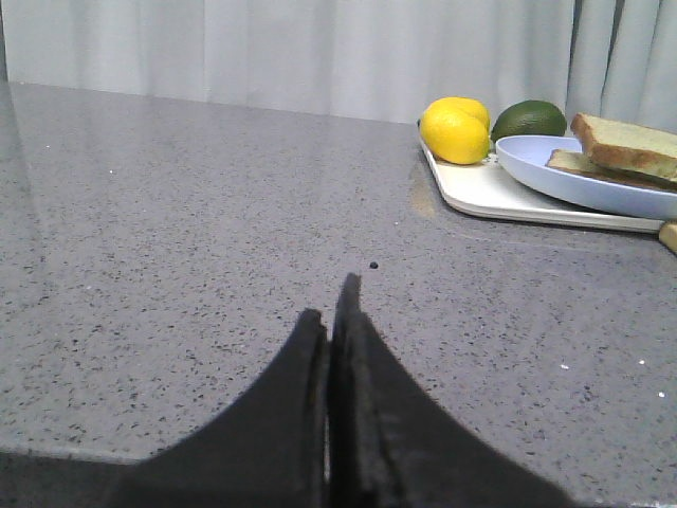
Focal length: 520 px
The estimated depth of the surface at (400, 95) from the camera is 76.0 cm.
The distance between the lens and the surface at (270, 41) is 73.1 cm.
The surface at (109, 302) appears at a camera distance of 27.6 cm.
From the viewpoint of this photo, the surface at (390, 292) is 31.1 cm away.
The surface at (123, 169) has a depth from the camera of 47.2 cm.
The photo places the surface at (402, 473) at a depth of 6.1 cm.
